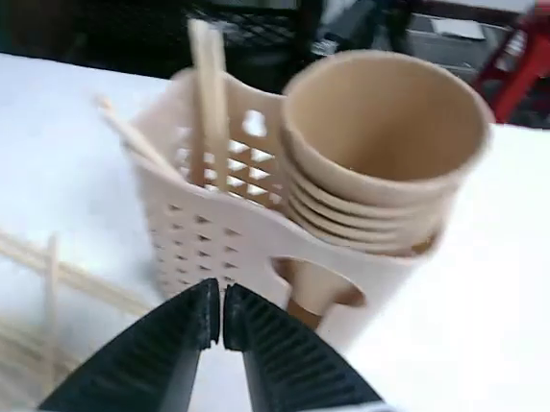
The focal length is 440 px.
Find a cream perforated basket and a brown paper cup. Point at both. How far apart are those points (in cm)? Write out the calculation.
Cream perforated basket: pixel (230, 237), depth: about 20.1 cm
Brown paper cup: pixel (387, 130), depth: about 18.6 cm
Gap across the image: about 8.1 cm
Depth gap = 20.1 - 18.6 = 1.5 cm
Distance = sqrt(gap across the image^2 + depth gap^2) = sqrt(8.1^2 + 1.5^2) = 8.2 cm
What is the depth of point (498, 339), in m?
0.306
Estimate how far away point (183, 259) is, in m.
0.246
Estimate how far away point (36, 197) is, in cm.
37.2
